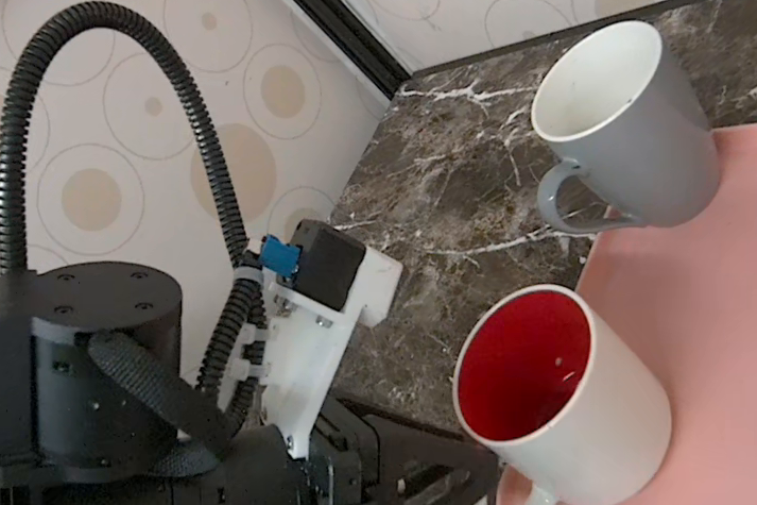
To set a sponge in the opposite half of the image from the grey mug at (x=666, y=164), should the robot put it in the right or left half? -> Left.
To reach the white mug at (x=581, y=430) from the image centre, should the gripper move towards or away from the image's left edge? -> Away from.
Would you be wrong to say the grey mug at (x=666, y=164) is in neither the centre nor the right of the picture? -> Yes.
